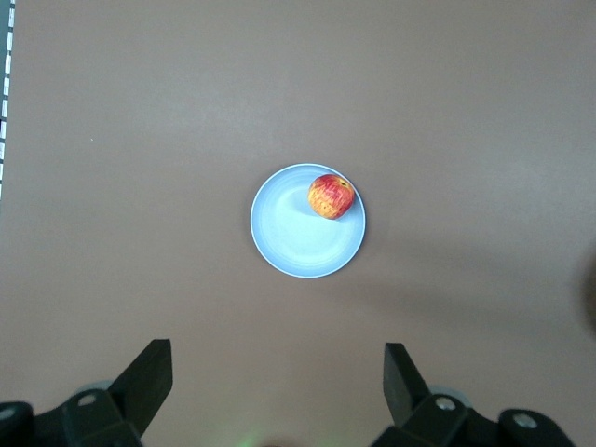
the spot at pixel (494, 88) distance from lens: 593mm
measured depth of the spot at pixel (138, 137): 663mm
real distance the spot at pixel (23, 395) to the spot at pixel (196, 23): 832mm
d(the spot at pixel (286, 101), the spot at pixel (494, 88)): 349mm
